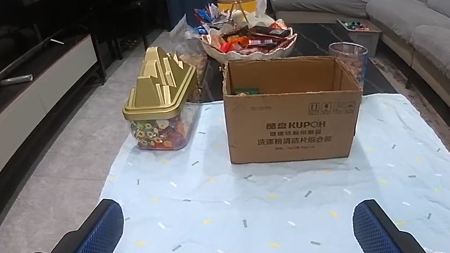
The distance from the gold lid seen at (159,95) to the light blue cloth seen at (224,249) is 31.0 centimeters.
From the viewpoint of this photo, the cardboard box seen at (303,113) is 45.8 centimeters away.
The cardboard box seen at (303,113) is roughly 23.0 centimeters across.
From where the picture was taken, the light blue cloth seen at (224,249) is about 38.5 centimeters away.
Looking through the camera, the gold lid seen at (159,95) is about 52.7 centimeters away.
